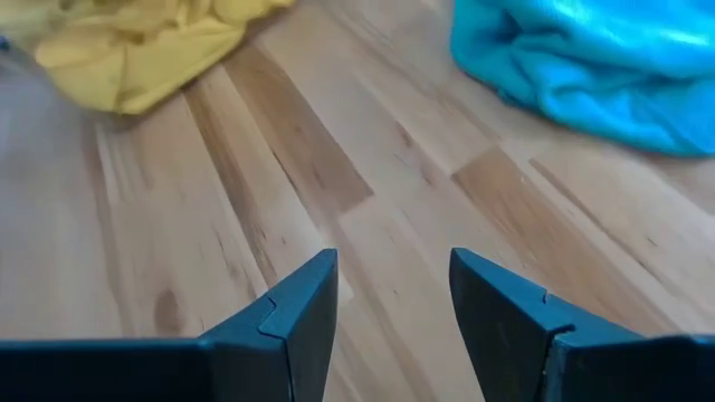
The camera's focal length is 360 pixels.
### lateral delta fingertips to the yellow towel located at x=127, y=48
Left: 19.1 cm

### what's the side-to-side gap from the fingers to the teal-blue microfiber towel located at x=601, y=63
Right: 13.3 cm

### Q: Based on the wrist camera image, which vertical direction must the end effector shift to point directly at the teal-blue microfiber towel located at x=601, y=63?
Up

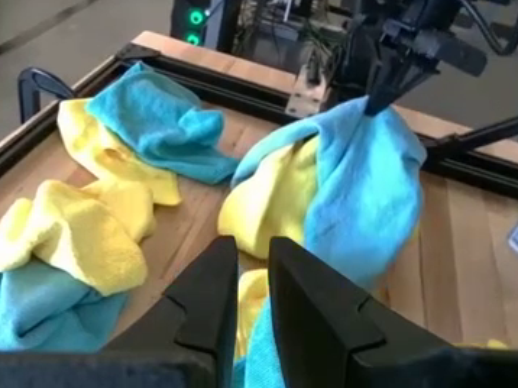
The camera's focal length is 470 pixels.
### lateral delta fingertips to the teal microfiber towel located at x=19, y=310
Left: 16.0 cm

### Q: Based on the wrist camera image, which vertical direction must the end effector shift to point directly at the teal microfiber towel located at x=19, y=310?
Down

